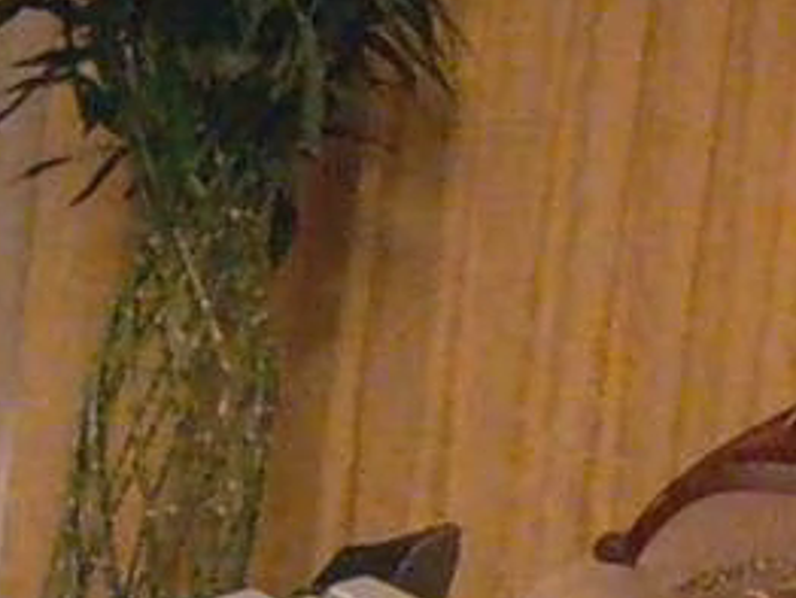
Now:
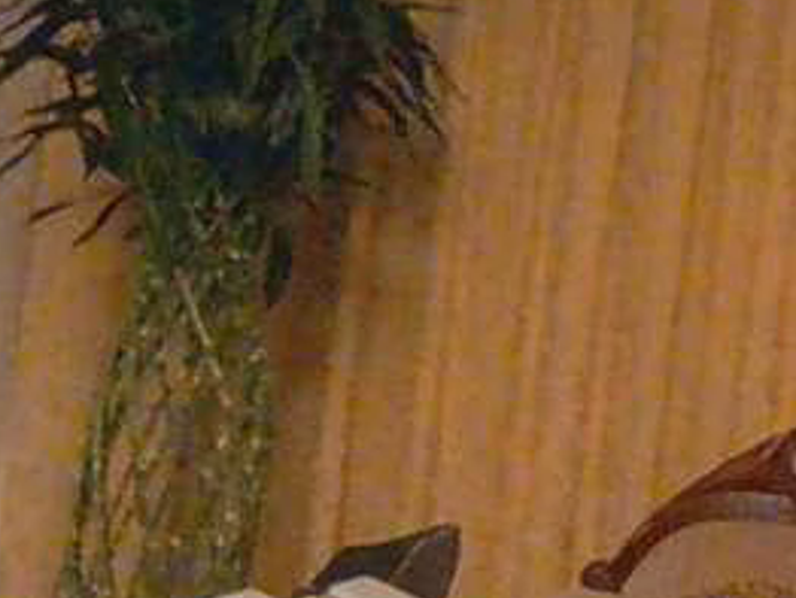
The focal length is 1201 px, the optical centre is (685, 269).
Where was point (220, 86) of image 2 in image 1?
[218, 38]
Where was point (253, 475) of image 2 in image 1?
[256, 442]
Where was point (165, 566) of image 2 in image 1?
[166, 535]
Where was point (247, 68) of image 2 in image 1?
[246, 19]
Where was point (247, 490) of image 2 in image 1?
[250, 458]
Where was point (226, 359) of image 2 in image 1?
[227, 322]
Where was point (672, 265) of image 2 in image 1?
[692, 227]
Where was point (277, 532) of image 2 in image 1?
[283, 500]
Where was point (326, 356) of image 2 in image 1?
[336, 320]
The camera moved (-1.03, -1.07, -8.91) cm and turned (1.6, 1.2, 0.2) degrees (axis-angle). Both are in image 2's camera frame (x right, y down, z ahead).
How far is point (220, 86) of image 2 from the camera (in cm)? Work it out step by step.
Match in image 1: (218, 38)
Lens distortion: small
With the camera's turn undone = (218, 38) rotated by (-1.6, -1.2, -0.2) degrees = (190, 72)
Shift in x = 190 - 220 = -30 px
Pixels from centre = 190 - 685 = -495 px
Depth = (focal length * move right - pixels from centre * move ahead) / shift = (1201 * (-1.03) - (-495) * (-8.91)) / (-30) = (-1237.03 - 4410.45) / (-30) = -5647.48 / (-30) = 188.2 cm
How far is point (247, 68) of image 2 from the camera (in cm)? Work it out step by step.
Match in image 1: (246, 19)
Lens distortion: small
With the camera's turn undone = (246, 19) rotated by (-1.6, -1.2, -0.2) degrees = (219, 54)
Shift in x = 219 - 247 = -28 px
Pixels from centre = 219 - 685 = -466 px
Depth = (focal length * move right - pixels from centre * move ahead) / shift = (1201 * (-1.03) - (-466) * (-8.91)) / (-28) = (-1237.03 - 4152.06) / (-28) = -5389.09 / (-28) = 192.5 cm
